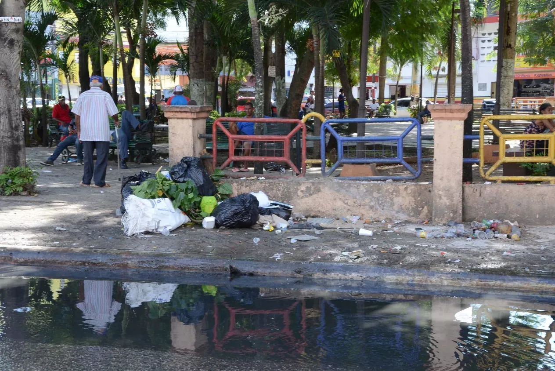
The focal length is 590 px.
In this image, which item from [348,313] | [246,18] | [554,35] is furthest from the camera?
[554,35]

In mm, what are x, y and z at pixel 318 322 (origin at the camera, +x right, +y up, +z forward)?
(333, -1108, 4816)

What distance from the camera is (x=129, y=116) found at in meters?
13.9

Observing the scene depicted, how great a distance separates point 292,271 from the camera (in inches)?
245

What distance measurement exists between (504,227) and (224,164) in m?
3.89

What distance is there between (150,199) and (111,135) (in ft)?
25.0

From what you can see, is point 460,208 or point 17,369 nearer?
point 17,369

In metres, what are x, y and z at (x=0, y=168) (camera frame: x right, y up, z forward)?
(-4.54, 0.28, 9.73)

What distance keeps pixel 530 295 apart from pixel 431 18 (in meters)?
14.7

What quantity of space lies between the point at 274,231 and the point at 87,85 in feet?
59.9

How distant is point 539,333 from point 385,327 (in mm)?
1146

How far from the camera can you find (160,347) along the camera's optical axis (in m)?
4.27

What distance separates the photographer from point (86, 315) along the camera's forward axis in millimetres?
4957

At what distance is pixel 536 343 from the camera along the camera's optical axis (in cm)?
429

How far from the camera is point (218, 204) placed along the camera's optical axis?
8023 millimetres

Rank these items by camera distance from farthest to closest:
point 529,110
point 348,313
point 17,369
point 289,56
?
point 289,56, point 529,110, point 348,313, point 17,369

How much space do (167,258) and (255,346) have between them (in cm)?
246

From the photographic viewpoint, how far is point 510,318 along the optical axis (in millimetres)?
4871

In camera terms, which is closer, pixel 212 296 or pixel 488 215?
pixel 212 296

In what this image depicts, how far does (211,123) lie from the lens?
16.7m

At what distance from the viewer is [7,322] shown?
4754 mm

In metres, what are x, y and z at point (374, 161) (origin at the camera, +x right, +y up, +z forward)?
(1.29, 0.33, 7.95)

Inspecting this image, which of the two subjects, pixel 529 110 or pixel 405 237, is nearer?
pixel 405 237
